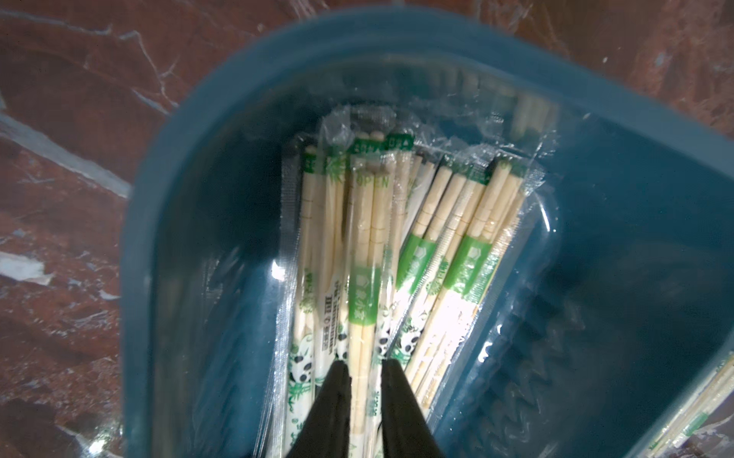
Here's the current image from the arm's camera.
**What is the true 3D distance from the surface at (533, 169) to the surface at (656, 329)? No need to be exact. Don't use digits.**
Seven centimetres.

**Which is closer to the camera if you compare the surface at (447, 397) and the surface at (66, 50)?**
The surface at (66, 50).

**Okay, how far behind the surface at (656, 329) does the surface at (404, 320) sit? No need to be exact. Don't use digits.**
Five centimetres.

**Calculate the distance from the surface at (447, 397) to the surface at (328, 411). No need to be exact. Don't use digits.**
Twelve centimetres.

**How far do you reckon the surface at (658, 362) is from the surface at (66, 50)? No need to be exact. Don't use digits.**
Twenty-two centimetres.

**Checking: how far is the surface at (658, 362) from my camera right now? No need to be exact. Don't use digits.**
Nine centimetres.

**Tell me how far into the scene the surface at (533, 169) sits, measured from the camera. No need to be exact. Don't use digits.**
Eleven centimetres.

